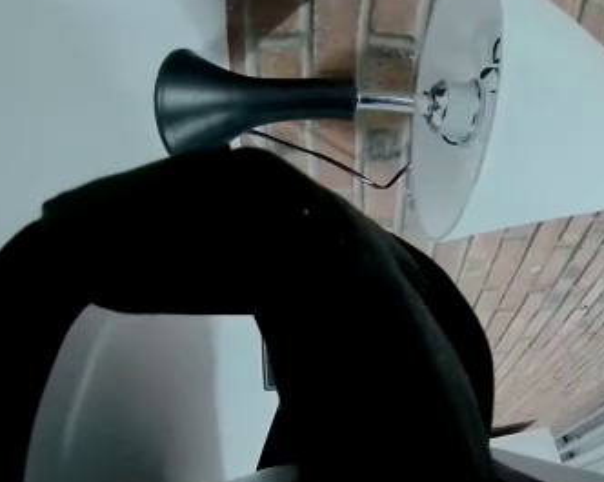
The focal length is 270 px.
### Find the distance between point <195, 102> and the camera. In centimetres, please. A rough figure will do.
21 centimetres.

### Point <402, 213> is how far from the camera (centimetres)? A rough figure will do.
39 centimetres.

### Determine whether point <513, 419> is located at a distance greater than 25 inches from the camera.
Yes.

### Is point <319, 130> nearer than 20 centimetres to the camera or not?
No.

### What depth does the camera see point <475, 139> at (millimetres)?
189 millimetres.

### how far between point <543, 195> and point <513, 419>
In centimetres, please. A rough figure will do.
144 centimetres.

